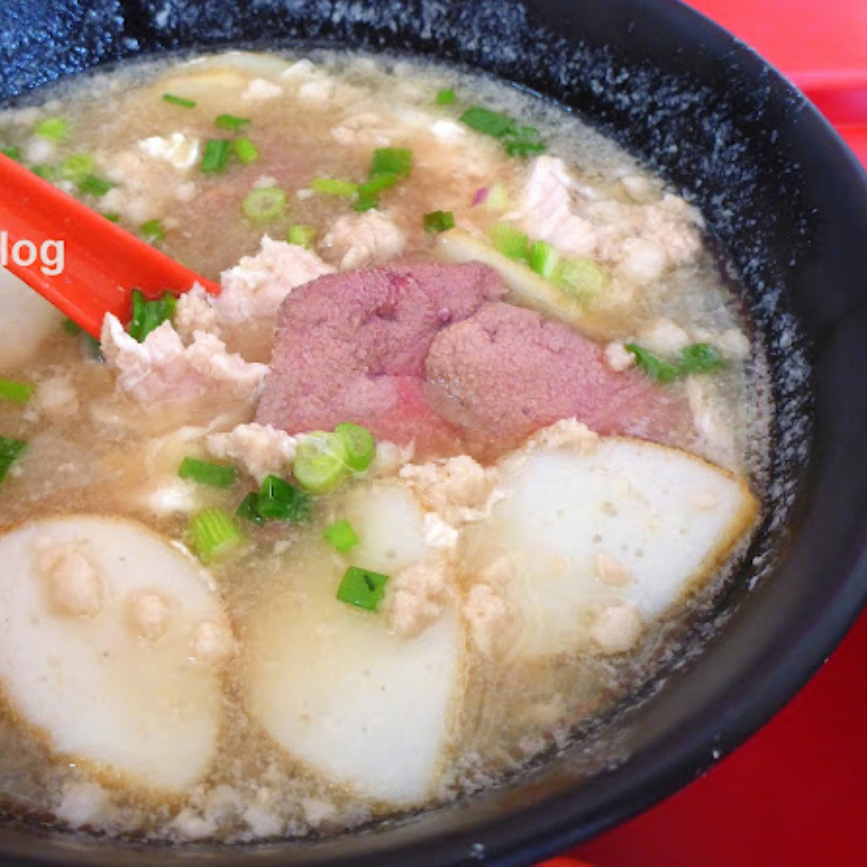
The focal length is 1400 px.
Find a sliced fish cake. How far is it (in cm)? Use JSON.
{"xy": [608, 540], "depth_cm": 20.4}
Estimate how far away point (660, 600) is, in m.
0.202
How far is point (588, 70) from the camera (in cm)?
26.4
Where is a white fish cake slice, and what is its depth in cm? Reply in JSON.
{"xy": [101, 644], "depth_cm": 19.9}
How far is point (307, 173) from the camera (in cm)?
26.9
